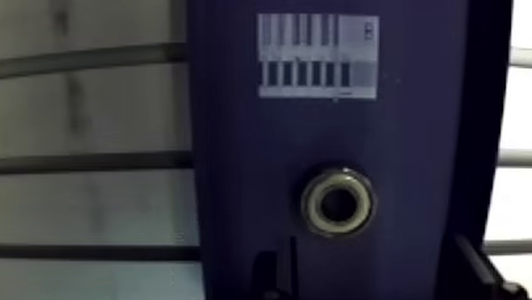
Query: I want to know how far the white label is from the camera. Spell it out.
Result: twenty centimetres
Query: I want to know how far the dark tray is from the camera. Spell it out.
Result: twenty-one centimetres
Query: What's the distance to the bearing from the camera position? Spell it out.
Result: twenty-three centimetres
